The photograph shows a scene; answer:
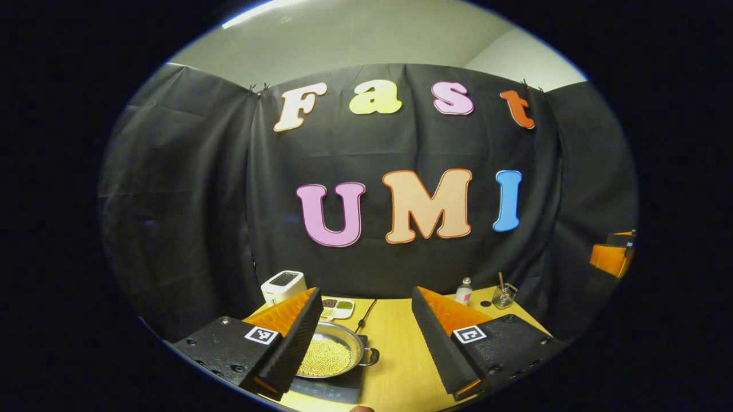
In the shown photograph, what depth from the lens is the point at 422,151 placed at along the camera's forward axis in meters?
0.632

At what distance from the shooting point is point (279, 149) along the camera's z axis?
76.1 centimetres

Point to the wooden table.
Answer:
(401, 355)

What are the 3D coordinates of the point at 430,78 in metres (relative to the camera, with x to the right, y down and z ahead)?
(0.293, -0.682, 0.604)

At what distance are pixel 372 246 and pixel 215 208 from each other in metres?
0.761

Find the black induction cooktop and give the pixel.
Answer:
(329, 391)

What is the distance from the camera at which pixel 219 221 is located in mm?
669

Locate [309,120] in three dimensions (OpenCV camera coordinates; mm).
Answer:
(-259, -450, 709)

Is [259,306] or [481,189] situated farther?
[259,306]

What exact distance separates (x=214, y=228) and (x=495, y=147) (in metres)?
1.313

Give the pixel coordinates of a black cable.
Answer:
(362, 320)

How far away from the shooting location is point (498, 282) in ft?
2.074

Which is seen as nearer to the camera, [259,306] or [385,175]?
[385,175]

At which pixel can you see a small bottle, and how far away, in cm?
[464,292], 50.2 cm

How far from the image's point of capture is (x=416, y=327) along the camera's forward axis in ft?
1.644

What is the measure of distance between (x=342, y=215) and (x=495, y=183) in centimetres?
63.9

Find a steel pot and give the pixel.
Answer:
(331, 353)

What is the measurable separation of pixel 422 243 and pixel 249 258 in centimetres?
89.8

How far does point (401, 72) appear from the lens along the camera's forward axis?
612 mm

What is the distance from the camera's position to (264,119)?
759mm

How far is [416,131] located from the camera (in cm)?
62.7

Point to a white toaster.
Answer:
[282,286]
